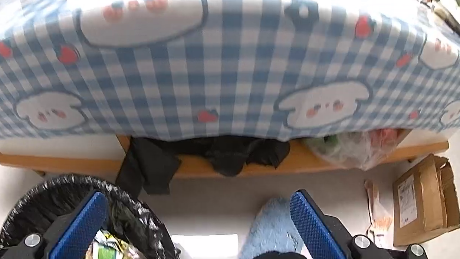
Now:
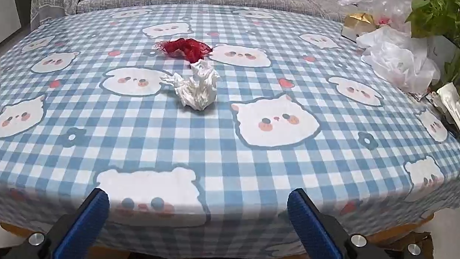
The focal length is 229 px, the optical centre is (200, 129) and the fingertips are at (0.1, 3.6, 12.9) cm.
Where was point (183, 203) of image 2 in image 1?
out of view
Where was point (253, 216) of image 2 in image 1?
[255, 8]
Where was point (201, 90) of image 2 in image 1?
out of view
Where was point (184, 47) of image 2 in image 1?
out of view
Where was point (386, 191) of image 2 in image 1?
[399, 26]
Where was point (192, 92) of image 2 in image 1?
out of view
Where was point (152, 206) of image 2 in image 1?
[143, 0]
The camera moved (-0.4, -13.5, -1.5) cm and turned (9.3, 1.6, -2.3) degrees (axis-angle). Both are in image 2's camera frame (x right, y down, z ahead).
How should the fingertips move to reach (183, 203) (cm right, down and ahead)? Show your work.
Same point in image 1: out of view, so can't triangulate
Depth by eye ≈ 17.7 cm
Right of the camera ≈ -1.4 cm
Down from the camera ≈ 6.0 cm
Offset = (right, down, depth) - fingertips = (-1.4, 6.0, 17.7) - (0.1, 3.6, 12.9) = (-1.5, 2.4, 4.8) cm
Between the fingers? no
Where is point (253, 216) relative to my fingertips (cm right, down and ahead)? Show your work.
Same point in image 1: (255, 8)
Lens distortion: too large to triangulate
Depth by eye ≈ 17.8 cm
Right of the camera ≈ 4.4 cm
Down from the camera ≈ 7.3 cm
Offset = (right, down, depth) - fingertips = (4.4, 7.3, 17.8) - (0.1, 3.6, 12.9) = (4.3, 3.7, 4.9) cm
Between the fingers? no
